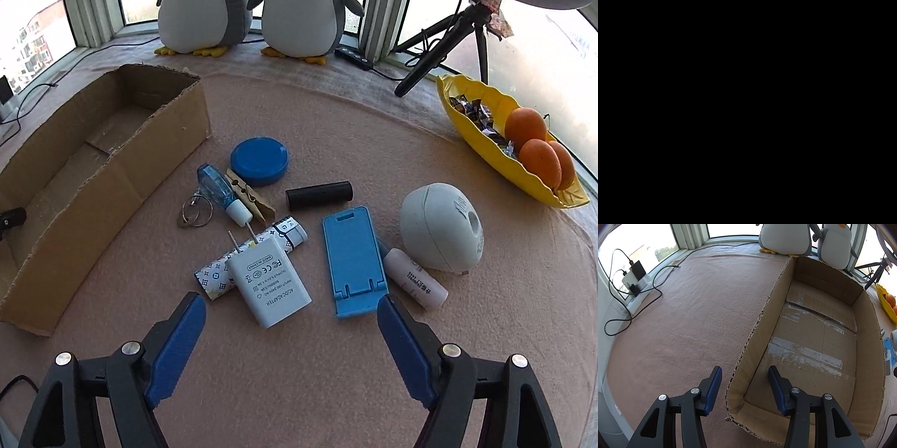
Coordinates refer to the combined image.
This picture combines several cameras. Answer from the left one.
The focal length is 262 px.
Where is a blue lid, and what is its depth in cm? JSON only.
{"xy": [260, 161], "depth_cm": 21.3}
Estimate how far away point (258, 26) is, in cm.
38.6
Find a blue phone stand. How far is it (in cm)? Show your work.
Position in the image: (353, 260)
Edges: (328, 266), (381, 257)
Size in pixels = sqrt((381 - 328)**2 + (266 - 257)**2) = 54 px
Actual size ~ 3.7 cm
Distance from the camera = focal length * actual size / size in pixels = 262 * 3.7 / 54 = 18.0 cm
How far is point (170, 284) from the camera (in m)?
0.170
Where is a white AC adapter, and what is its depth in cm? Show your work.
Position in the image: (268, 277)
Edges: (237, 285), (287, 257)
Size in pixels = sqrt((287 - 237)**2 + (285 - 257)**2) = 57 px
Actual size ~ 3.4 cm
Distance from the camera = focal length * actual size / size in pixels = 262 * 3.4 / 57 = 15.6 cm
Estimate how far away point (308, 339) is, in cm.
15.7
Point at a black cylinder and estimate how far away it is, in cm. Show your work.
Position in the image: (319, 194)
Edges: (287, 201), (352, 190)
Size in pixels = sqrt((352 - 287)**2 + (201 - 190)**2) = 66 px
Actual size ~ 5.3 cm
Distance from the camera = focal length * actual size / size in pixels = 262 * 5.3 / 66 = 21.0 cm
